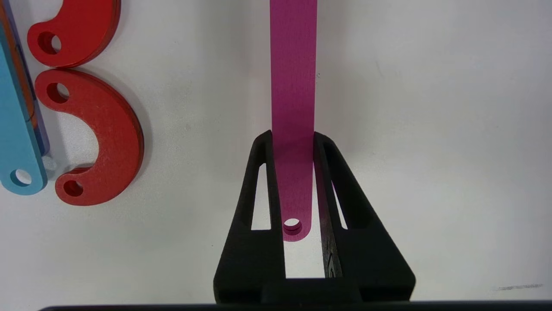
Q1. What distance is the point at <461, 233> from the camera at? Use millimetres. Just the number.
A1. 183

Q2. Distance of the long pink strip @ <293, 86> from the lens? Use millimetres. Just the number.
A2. 111

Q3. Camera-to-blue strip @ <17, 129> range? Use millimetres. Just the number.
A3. 132

